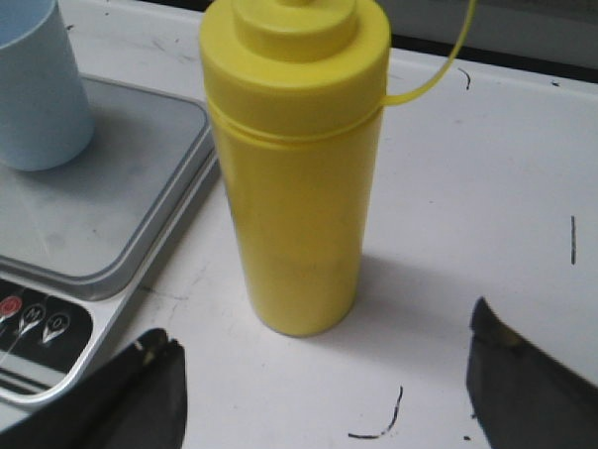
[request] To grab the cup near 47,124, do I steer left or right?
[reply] left
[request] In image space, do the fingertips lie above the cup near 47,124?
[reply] no
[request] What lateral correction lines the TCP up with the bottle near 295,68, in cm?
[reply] left by 0.9 centimetres
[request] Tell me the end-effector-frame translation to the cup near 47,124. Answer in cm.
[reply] left by 14.6 centimetres / up by 3.0 centimetres / forward by 16.4 centimetres
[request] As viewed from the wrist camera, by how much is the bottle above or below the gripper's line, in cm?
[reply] up by 6.4 centimetres
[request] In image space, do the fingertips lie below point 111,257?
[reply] yes
